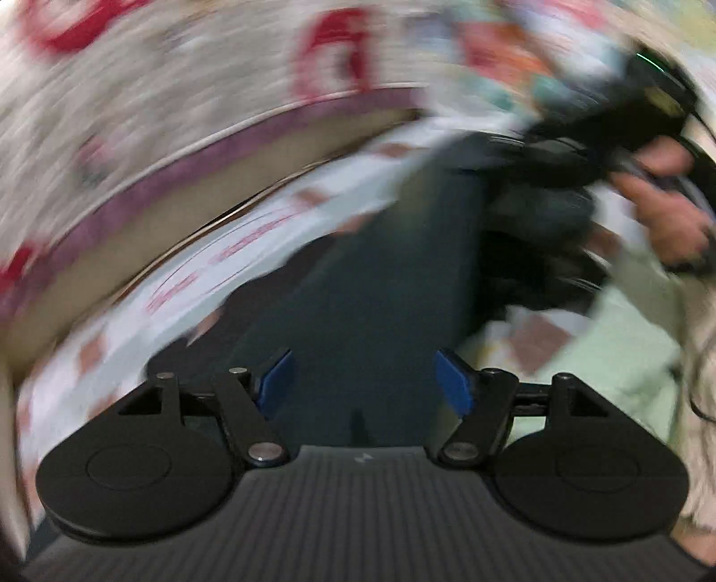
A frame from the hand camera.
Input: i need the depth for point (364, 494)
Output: 0.050 metres
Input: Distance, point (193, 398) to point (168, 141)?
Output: 0.422 metres
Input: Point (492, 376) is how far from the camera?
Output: 0.096 metres
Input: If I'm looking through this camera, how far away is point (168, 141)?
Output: 0.373 metres
